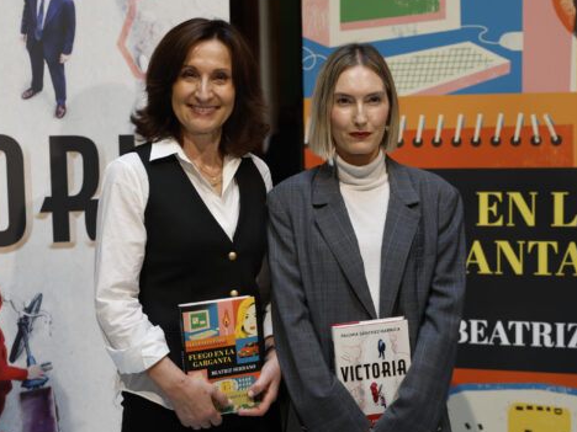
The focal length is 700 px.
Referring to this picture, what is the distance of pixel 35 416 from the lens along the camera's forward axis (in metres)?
2.59

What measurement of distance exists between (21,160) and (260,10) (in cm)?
230

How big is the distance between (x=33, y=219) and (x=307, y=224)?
1.35 m

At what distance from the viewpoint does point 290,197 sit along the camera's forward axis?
1.69m

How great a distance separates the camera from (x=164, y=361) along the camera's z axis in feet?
5.13

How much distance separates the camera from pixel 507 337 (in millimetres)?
2541

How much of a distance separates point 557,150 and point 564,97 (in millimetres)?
186

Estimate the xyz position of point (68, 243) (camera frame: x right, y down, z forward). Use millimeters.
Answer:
(-810, 100, 2601)

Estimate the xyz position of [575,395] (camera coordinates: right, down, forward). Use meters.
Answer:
(1.02, 0.64, 2.48)

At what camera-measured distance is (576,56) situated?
2.43 metres

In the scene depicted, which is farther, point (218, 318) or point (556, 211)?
point (556, 211)

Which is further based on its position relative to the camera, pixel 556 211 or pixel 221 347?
pixel 556 211

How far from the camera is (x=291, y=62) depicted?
458cm

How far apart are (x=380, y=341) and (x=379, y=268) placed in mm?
166

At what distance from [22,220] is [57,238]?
14cm

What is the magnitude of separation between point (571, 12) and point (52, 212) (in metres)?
1.98

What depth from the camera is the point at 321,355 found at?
1580mm

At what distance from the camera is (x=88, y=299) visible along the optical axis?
2.62 metres

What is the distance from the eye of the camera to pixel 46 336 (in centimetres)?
260

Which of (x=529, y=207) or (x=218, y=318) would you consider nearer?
(x=218, y=318)

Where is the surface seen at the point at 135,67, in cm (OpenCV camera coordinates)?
(-57, -55, 261)
